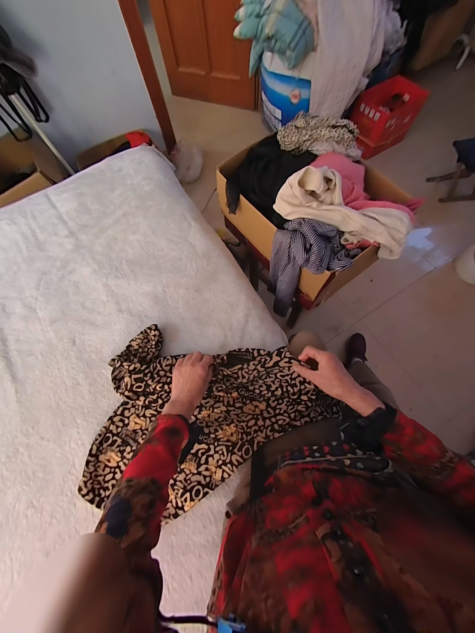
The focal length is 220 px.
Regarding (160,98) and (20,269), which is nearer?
(20,269)

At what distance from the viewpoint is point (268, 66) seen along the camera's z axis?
1185 mm

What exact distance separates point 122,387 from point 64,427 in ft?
0.559

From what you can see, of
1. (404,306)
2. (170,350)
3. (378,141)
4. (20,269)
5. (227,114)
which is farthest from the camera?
(227,114)

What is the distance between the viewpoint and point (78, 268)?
0.636m

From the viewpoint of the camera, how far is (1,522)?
44.3 cm

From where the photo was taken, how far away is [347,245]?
52.0 cm

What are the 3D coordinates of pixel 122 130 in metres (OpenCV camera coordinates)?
(-0.684, -1.108, 1.312)

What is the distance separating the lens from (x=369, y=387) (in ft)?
2.230

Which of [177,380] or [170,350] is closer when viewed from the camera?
[177,380]

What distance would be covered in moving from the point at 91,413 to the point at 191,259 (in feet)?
1.504

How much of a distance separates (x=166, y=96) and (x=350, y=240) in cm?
216.9

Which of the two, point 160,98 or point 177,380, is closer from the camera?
point 177,380

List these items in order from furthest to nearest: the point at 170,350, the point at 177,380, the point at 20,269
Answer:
the point at 20,269, the point at 170,350, the point at 177,380

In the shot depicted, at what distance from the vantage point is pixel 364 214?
0.498 metres

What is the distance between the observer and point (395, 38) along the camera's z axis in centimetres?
124.6

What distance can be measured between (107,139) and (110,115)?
149 mm

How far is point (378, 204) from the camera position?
53.0cm

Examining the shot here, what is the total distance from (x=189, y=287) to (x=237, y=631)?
562mm

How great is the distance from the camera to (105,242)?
0.663 metres

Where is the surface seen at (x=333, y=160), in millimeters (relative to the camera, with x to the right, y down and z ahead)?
(245, -396, 559)

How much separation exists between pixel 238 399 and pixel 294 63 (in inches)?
62.77

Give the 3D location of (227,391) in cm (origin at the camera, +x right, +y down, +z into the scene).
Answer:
(-2.2, 17.0, 49.8)
